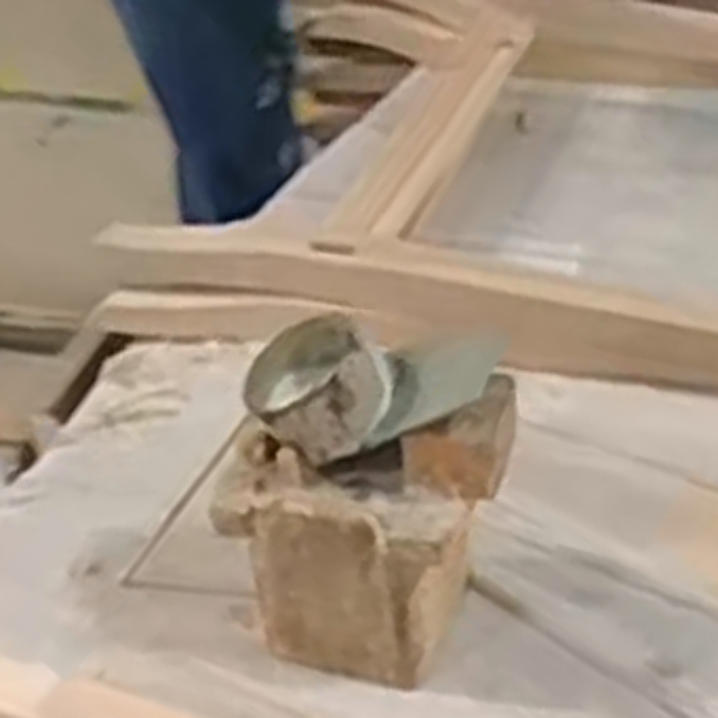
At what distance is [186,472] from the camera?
1111mm

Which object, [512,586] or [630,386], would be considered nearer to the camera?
[512,586]

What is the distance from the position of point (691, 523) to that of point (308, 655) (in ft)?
0.919

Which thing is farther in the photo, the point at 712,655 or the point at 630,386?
the point at 630,386

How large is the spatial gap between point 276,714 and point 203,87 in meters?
0.962

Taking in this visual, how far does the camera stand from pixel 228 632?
98.7 centimetres

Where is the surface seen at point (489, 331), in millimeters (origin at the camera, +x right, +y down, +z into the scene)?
(103, -22, 1166)

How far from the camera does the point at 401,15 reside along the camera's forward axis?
1578mm

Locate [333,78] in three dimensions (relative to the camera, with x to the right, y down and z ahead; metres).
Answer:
(-0.035, -0.389, 2.073)

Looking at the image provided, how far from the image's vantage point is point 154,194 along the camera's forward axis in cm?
283.9

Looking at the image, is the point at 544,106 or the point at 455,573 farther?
the point at 544,106

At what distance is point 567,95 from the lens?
152.0cm

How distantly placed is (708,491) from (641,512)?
0.162ft

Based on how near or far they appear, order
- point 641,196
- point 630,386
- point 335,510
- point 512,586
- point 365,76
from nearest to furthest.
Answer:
1. point 335,510
2. point 512,586
3. point 630,386
4. point 641,196
5. point 365,76

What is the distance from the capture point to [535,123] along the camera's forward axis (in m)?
1.498

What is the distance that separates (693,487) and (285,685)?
0.317m

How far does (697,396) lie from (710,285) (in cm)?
16.1

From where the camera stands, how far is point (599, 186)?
4.563ft

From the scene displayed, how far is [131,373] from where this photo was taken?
3.960 ft

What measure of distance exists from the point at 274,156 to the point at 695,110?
0.530 m

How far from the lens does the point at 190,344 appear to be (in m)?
1.249

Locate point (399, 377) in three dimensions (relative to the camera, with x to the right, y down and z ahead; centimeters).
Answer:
(2.4, 1.1, 88.6)

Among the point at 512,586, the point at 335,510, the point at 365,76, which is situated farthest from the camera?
the point at 365,76
